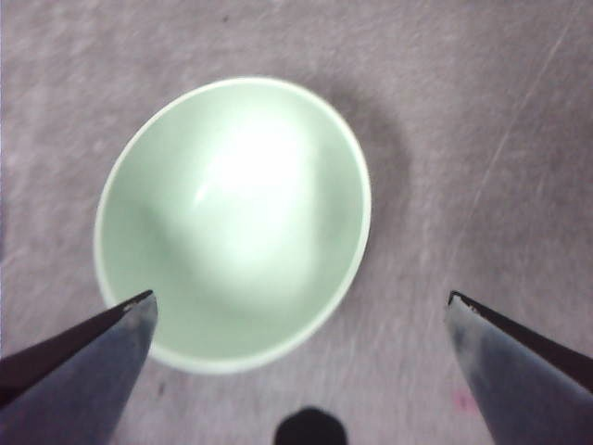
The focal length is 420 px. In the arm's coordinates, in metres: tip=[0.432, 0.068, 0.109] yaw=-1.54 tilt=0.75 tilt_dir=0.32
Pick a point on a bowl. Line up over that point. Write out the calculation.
Bowl: at (233, 212)
Spot straight below the gripper: (327, 317)
Error right in the image: about -0.066 m
Error up in the image: about 0.069 m
Image right, in the arm's axes = (cos(yaw), sin(yaw)) = (cos(-1.54), sin(-1.54)) = (0.031, -1.000)
Image up, in the arm's axes = (-sin(yaw), cos(yaw)) = (1.000, 0.031)
Move = error right * image right + error up * image up = -0.066 * (0.031, -1.000) + 0.069 * (1.000, 0.031) = (0.067, 0.068) m
Target = tip + move = (0.432, 0.068) + (0.067, 0.068) = (0.499, 0.136) m
Length of the move = sqrt(0.067^2 + 0.068^2) = 0.095 m
Lined up already (within 0.02 m)? 0.095 >= 0.02, so no
